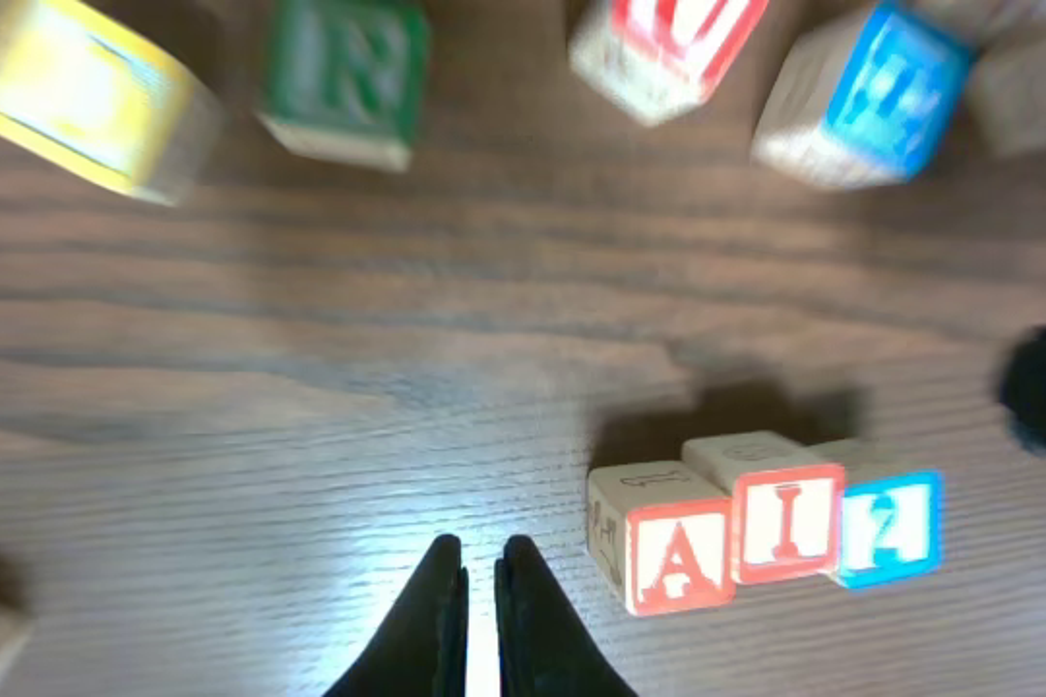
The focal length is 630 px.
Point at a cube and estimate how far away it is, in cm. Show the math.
Location: (853, 124)
Edge pixels: (785, 62), (939, 139)
Size in the image = √((939 - 785)² + (139 - 62)²) = 172 px
Physical size ≈ 4.4 cm
Depth = focal length · physical size / size in the image = 630 · 4.4 / 172 = 16.1 cm
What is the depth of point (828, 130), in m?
0.150
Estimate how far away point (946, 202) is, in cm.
19.3
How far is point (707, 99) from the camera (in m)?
0.175
